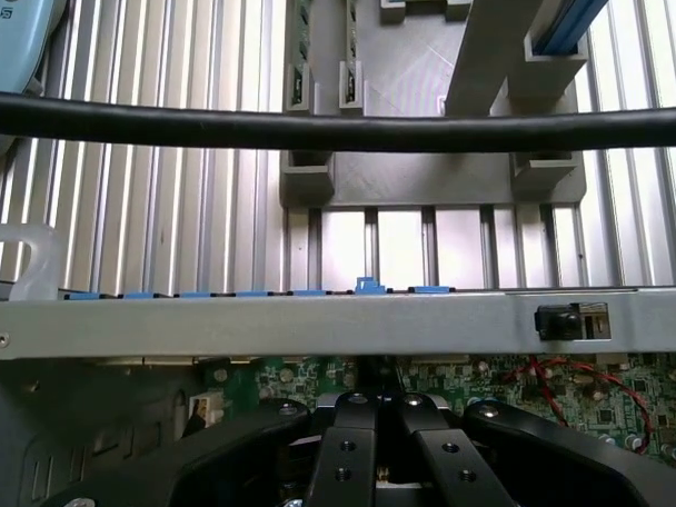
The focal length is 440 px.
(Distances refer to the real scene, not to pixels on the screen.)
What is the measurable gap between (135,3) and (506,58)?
11.61 inches

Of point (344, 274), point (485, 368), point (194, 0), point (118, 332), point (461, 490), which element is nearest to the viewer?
point (461, 490)

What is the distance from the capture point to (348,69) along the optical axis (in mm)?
295

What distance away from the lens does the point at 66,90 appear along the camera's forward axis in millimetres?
337

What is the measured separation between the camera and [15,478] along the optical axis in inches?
5.58

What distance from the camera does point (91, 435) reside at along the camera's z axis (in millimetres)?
179

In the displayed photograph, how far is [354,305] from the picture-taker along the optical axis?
4.77 inches

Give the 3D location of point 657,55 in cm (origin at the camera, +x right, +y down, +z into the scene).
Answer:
(23.0, -14.3, 31.0)

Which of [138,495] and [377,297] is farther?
[377,297]

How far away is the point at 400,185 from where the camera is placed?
30.1 cm

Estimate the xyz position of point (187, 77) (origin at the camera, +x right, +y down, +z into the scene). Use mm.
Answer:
(-115, -134, 333)

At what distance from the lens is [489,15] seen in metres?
0.200

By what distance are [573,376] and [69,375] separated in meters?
0.257

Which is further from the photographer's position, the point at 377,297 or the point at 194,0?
the point at 194,0

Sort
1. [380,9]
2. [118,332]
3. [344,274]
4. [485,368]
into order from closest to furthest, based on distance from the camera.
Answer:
[118,332] → [485,368] → [344,274] → [380,9]

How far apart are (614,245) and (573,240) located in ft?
0.087

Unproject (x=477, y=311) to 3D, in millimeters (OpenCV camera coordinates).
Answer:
(38, 16, 119)

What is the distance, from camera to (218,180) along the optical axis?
1.035ft

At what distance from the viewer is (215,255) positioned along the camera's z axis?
0.993ft

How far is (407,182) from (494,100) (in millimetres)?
86

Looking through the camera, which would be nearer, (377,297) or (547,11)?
(377,297)

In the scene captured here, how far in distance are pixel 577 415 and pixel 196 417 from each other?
0.703 ft

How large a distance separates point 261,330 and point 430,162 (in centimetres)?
21.6
